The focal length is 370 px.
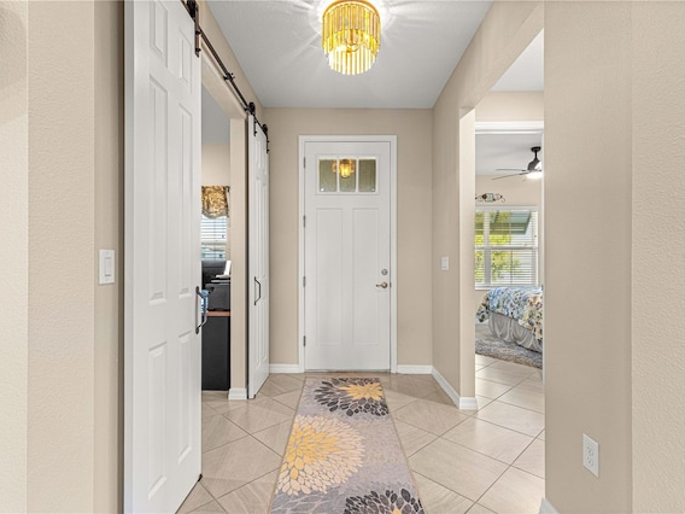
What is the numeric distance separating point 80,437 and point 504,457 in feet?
6.97

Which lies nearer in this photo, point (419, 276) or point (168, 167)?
point (168, 167)

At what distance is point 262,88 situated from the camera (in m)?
3.28

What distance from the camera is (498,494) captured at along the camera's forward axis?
1.82 meters

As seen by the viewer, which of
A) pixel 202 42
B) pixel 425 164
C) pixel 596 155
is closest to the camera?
pixel 596 155

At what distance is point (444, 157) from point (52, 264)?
305cm

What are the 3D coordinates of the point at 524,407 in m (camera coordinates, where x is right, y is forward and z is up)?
(1.42, 2.92, -1.17)

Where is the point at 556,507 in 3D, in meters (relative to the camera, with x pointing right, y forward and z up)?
(0.89, 1.55, -1.04)

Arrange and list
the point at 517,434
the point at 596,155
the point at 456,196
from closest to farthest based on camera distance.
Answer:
1. the point at 596,155
2. the point at 517,434
3. the point at 456,196

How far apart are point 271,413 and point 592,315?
2.23 m

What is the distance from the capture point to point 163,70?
1.52 metres

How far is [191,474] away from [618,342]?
1.90 metres

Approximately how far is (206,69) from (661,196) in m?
2.28

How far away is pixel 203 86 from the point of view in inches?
103

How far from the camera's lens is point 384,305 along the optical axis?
3.77m

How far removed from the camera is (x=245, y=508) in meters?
1.71

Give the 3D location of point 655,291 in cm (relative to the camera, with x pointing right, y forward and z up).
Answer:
(72, 86, -8)

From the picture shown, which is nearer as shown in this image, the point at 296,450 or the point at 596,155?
the point at 596,155

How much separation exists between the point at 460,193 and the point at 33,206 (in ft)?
8.79

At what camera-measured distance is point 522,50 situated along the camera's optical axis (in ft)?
6.76

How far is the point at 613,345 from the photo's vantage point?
122 centimetres

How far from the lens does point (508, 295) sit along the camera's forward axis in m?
5.14

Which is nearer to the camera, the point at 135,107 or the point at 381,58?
the point at 135,107
